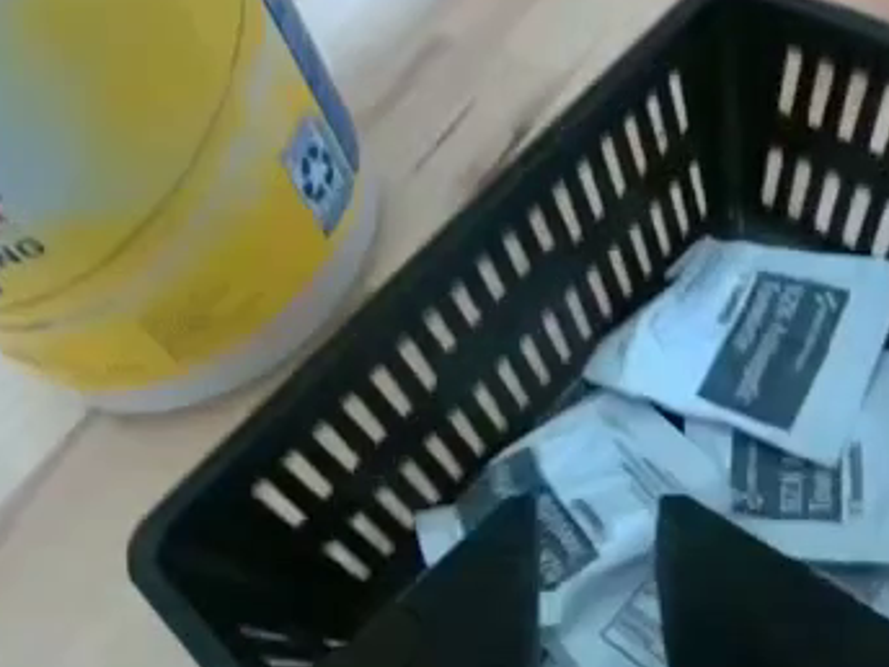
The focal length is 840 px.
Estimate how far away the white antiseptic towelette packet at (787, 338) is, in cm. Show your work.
Physical size ≈ 4.7 cm
Edge pixels: (663, 295), (873, 368)
Apparent size = sqrt((873 - 663)^2 + (368 - 295)^2) = 222 px
Depth = focal length * physical size / apparent size = 840 * 4.7 / 222 = 17.8 cm
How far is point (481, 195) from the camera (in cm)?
15.4
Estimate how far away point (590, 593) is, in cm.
15.1
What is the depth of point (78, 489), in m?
0.214
